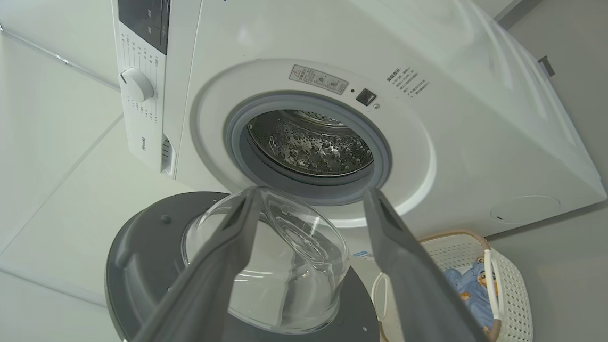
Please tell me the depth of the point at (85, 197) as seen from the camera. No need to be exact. 102 cm.
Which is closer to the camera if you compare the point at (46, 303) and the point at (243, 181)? The point at (243, 181).
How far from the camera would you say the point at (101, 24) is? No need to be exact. 109 cm.
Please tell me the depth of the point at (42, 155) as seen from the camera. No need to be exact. 103 cm.
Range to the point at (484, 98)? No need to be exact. 32 cm.
